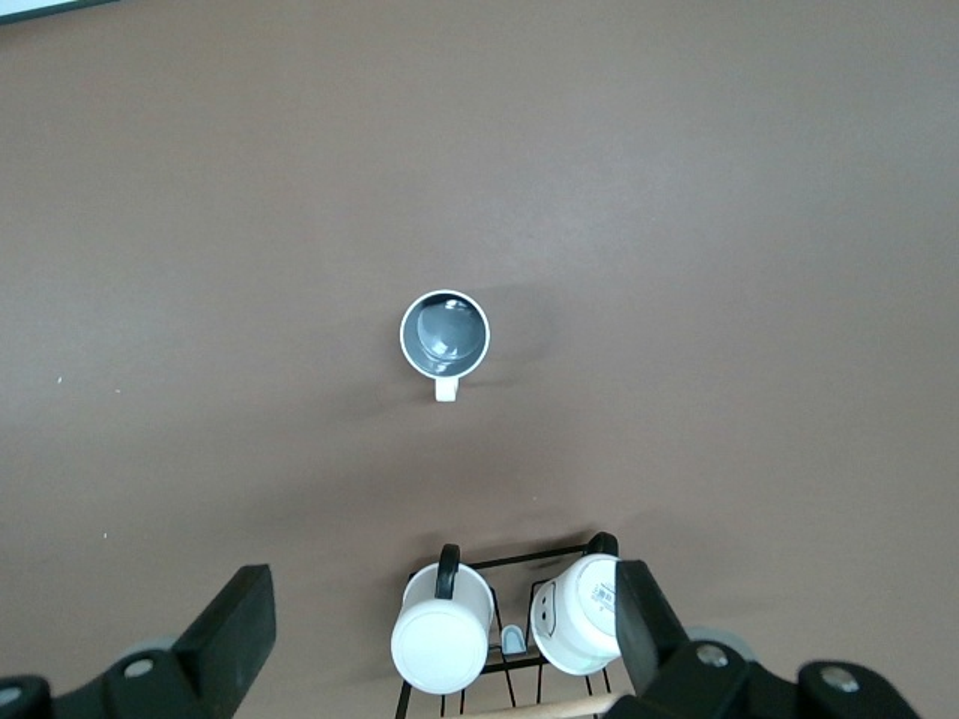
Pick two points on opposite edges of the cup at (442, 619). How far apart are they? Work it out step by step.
Actual size ≈ 7.9 cm
Opposite edges: (401, 609), (487, 630)
Size in the image = sqrt((487 - 401)^2 + (630 - 609)^2) = 89 px
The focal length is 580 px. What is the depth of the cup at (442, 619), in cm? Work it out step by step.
Distance = focal length * actual size / size in the image = 580 * 7.9 / 89 = 51.5 cm
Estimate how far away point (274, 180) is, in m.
0.599
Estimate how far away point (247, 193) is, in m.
0.601
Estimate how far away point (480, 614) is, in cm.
53.2
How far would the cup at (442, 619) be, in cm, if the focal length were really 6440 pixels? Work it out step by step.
Distance = focal length * actual size / size in the image = 6440 * 7.9 / 89 = 571.6 cm
